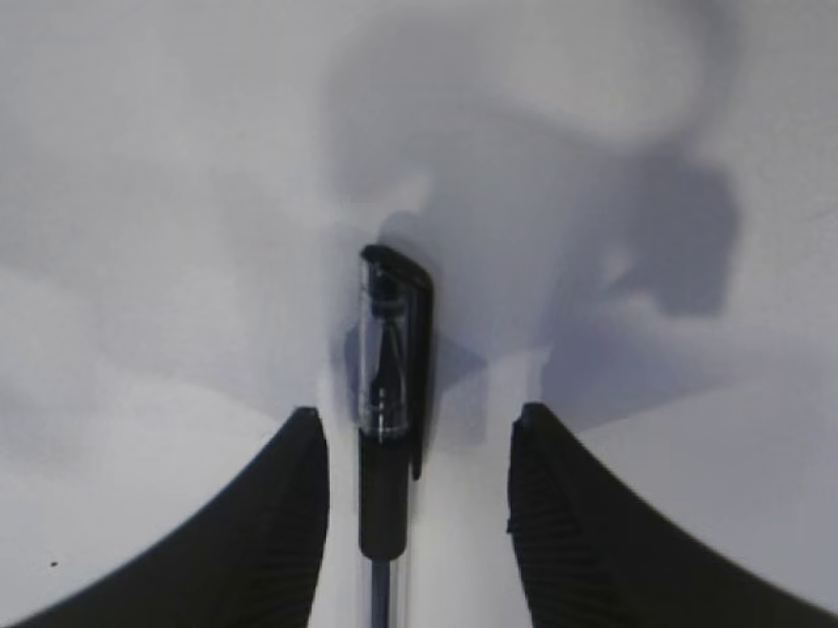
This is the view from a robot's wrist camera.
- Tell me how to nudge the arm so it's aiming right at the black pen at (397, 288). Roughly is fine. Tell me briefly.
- 0 cm left and 3 cm up, roughly.
